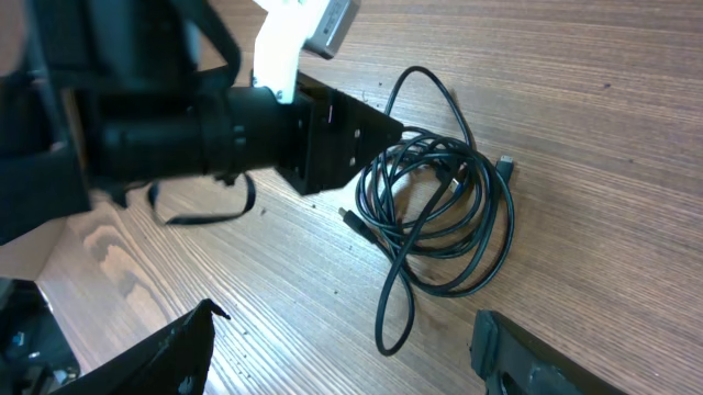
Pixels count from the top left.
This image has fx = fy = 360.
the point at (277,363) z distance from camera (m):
0.404
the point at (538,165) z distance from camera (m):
0.325
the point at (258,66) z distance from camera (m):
0.234
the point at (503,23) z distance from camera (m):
0.381
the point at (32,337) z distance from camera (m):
1.764
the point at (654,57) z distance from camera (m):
0.303
